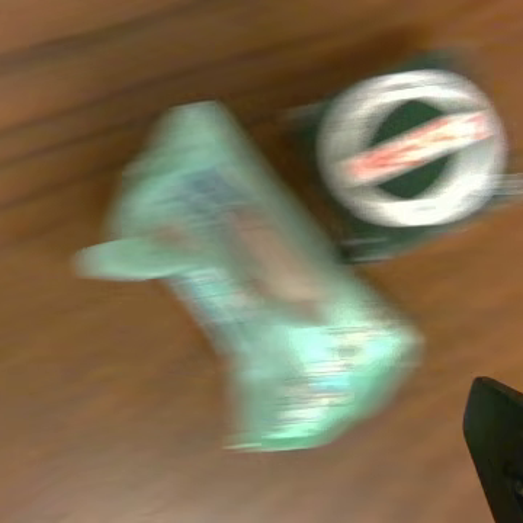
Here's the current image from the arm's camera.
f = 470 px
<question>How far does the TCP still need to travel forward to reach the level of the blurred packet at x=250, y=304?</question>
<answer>Around 0.068 meters.</answer>
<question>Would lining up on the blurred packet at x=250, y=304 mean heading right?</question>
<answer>Yes.</answer>
